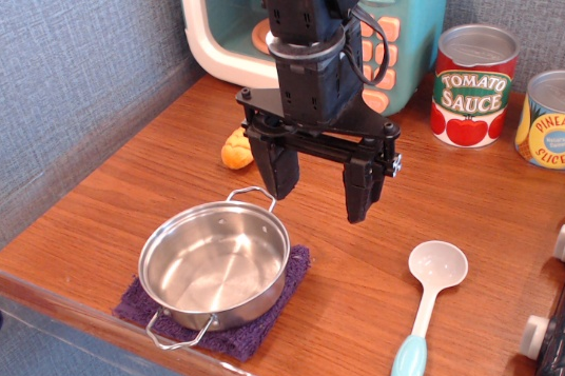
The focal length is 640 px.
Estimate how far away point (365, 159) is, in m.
0.34
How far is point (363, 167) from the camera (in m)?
0.34
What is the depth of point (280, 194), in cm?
40.5
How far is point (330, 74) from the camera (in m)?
0.33
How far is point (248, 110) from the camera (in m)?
0.38
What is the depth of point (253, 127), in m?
0.37
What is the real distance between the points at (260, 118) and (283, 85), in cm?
3.9
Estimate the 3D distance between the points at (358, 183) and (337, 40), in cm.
7.8
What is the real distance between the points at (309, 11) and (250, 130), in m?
0.09
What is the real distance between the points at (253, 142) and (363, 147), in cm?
7.0
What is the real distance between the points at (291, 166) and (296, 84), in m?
0.08
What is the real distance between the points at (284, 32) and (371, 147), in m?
0.07
